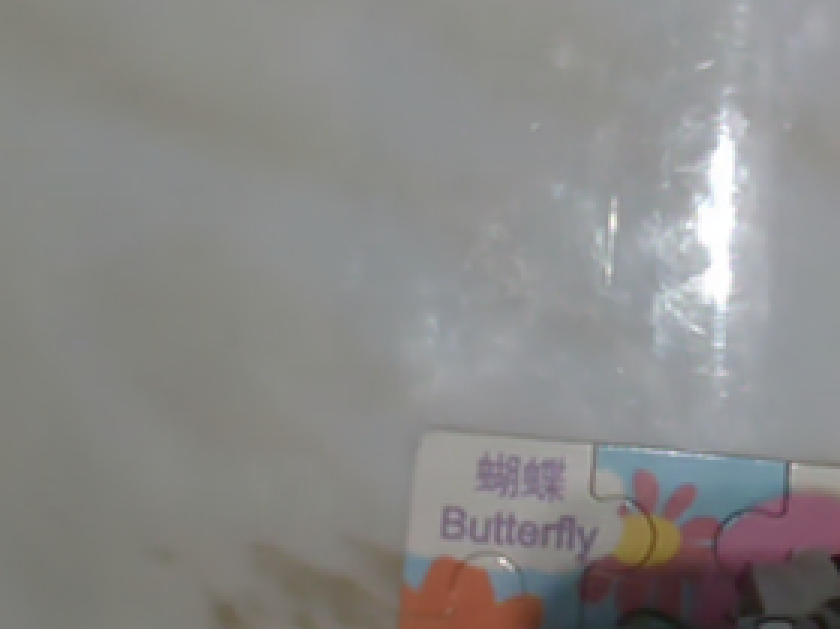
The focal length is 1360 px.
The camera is 22.3 cm above the tabletop.
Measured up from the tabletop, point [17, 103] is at 0.0 cm.
